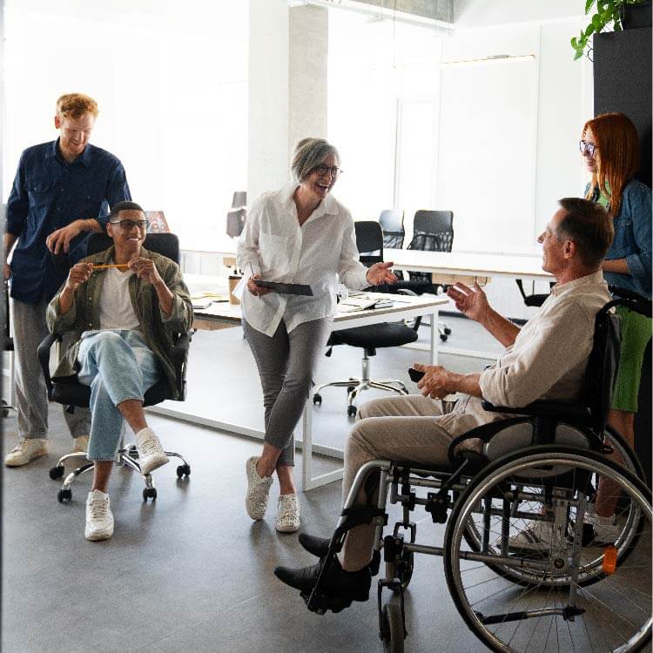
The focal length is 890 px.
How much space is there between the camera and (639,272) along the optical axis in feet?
9.93

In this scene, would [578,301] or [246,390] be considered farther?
[246,390]

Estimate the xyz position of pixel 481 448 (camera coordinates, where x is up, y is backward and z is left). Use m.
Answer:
(-0.32, -2.33, -0.41)

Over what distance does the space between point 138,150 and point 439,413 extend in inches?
333

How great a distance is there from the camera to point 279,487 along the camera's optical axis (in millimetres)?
3617

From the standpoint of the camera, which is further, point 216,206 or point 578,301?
point 216,206

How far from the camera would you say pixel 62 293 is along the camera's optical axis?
357 cm

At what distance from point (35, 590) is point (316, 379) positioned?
11.0 ft

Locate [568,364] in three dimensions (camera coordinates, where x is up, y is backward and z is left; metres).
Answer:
(-0.10, -2.25, -0.61)

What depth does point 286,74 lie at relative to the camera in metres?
7.02

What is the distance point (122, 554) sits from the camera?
308cm

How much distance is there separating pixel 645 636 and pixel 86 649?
148cm

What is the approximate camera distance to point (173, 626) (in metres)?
2.54

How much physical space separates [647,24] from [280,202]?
150 cm

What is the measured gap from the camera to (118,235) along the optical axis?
361 centimetres

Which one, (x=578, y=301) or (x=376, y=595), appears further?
(x=376, y=595)

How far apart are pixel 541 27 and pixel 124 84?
4696mm

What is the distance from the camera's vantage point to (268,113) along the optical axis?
23.4 feet

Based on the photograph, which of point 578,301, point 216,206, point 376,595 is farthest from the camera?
point 216,206

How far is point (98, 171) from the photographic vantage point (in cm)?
396

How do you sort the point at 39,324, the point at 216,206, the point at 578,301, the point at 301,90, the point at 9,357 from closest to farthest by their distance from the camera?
the point at 578,301
the point at 39,324
the point at 9,357
the point at 301,90
the point at 216,206

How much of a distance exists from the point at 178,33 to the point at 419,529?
8.44m

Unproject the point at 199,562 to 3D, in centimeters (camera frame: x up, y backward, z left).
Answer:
(-80, -300, 43)
